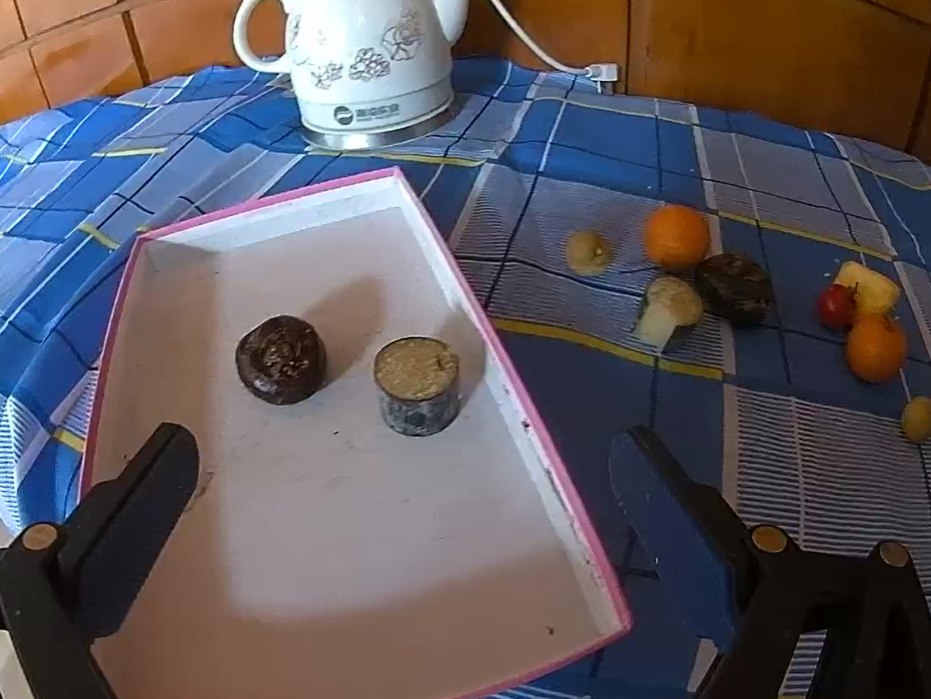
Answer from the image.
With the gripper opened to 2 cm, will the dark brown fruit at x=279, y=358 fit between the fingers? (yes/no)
no

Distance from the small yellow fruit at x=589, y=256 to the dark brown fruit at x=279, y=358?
17.1 cm

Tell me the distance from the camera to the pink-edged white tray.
17.0 cm

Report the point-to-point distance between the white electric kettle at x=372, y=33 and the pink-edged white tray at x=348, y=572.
37.2 cm

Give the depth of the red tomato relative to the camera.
21.9 cm

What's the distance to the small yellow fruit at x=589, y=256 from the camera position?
26.9 cm

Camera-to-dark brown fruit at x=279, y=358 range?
22.5 cm

